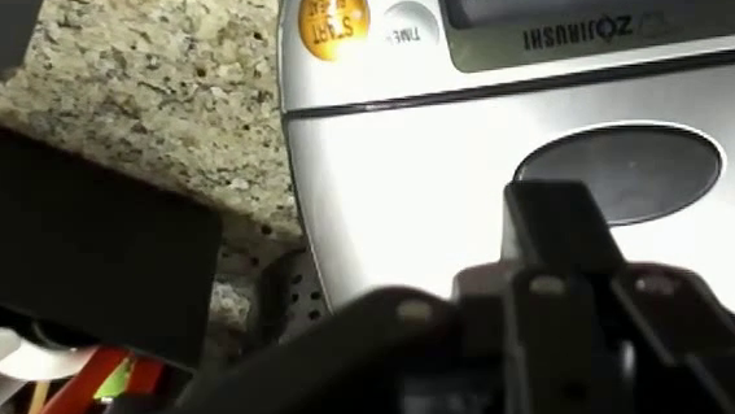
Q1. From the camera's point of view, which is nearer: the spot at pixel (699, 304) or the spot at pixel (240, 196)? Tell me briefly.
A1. It's the spot at pixel (699, 304).

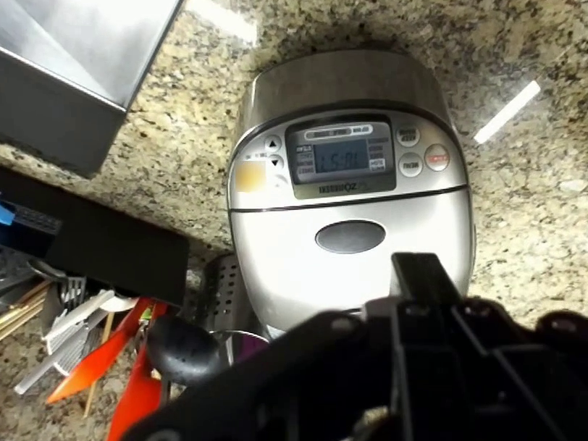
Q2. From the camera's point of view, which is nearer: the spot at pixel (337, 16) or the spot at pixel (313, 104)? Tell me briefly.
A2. It's the spot at pixel (313, 104).

